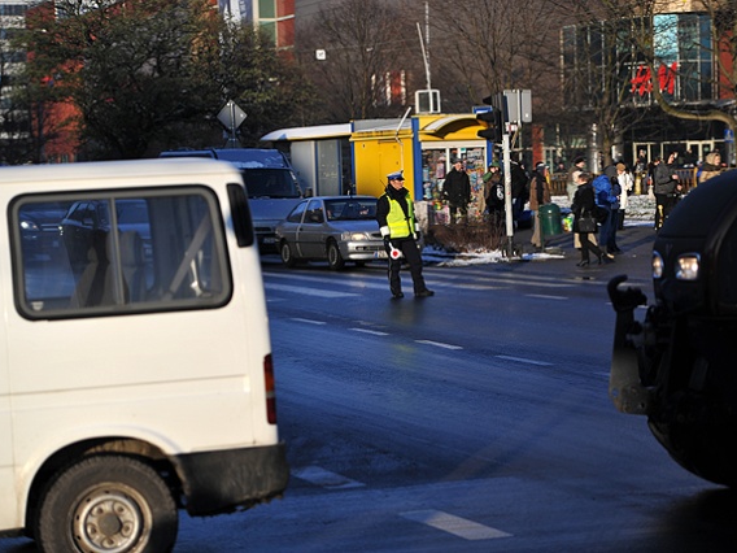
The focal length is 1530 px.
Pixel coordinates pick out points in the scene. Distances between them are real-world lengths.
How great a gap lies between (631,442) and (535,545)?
2.91 metres

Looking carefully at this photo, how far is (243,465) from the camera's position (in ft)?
23.5

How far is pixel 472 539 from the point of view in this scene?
25.8 feet

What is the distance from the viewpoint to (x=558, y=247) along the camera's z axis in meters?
32.6

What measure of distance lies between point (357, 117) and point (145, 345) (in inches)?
2315

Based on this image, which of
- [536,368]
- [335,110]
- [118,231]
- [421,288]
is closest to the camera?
[118,231]

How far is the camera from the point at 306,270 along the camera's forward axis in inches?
1174

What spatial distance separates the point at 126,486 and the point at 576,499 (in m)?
2.87

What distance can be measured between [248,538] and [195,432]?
1.19 meters

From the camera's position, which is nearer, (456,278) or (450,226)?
(456,278)

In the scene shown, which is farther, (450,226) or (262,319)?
(450,226)

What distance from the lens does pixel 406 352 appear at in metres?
15.7

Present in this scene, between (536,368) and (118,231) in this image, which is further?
(536,368)

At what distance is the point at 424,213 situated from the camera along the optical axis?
3328cm

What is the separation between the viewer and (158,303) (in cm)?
715

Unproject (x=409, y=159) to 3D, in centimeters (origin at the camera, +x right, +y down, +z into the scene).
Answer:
(98, -281, 3669)

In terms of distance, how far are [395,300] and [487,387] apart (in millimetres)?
8823

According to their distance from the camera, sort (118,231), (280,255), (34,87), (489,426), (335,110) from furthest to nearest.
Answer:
1. (335,110)
2. (34,87)
3. (280,255)
4. (489,426)
5. (118,231)

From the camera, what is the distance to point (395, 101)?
67441 millimetres

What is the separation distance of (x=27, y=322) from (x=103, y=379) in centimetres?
43

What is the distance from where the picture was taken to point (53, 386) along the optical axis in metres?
6.97

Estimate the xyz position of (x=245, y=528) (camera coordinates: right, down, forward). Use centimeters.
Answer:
(-67, 137, 833)

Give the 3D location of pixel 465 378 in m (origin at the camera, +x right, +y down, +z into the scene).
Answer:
(0.86, 0.91, 13.67)
